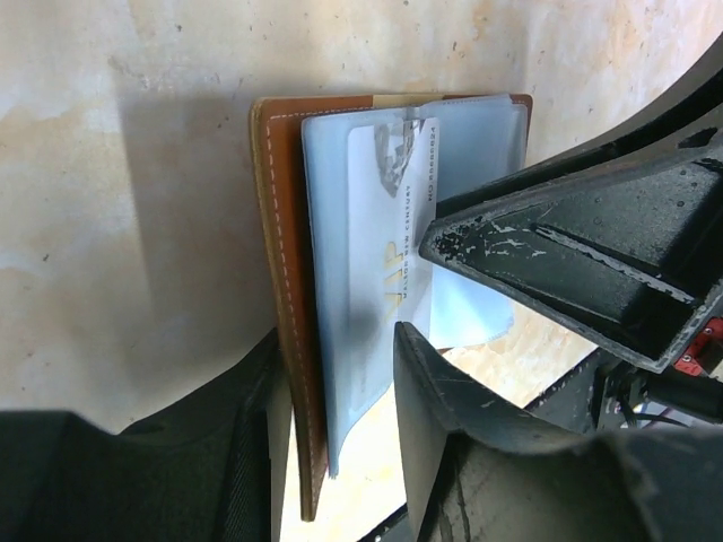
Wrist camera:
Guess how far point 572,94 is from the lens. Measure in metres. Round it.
0.24 metres
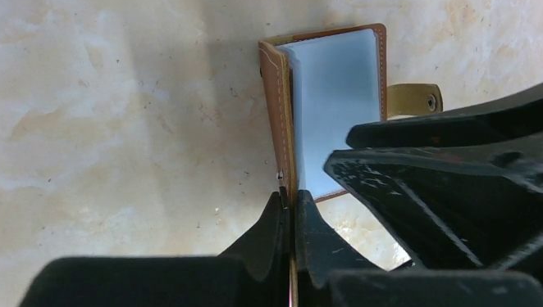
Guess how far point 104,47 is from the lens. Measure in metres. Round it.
0.15 metres
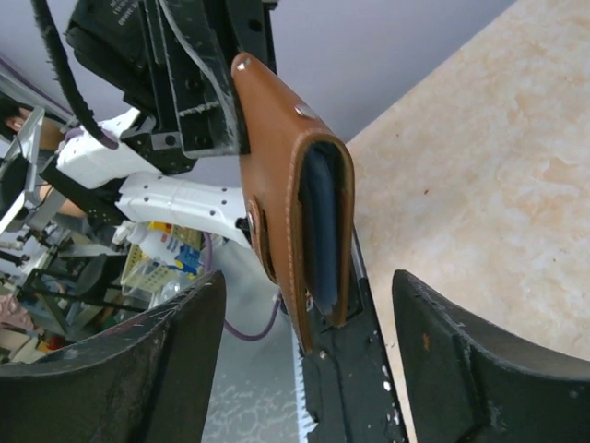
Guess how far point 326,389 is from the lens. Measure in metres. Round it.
0.45 metres
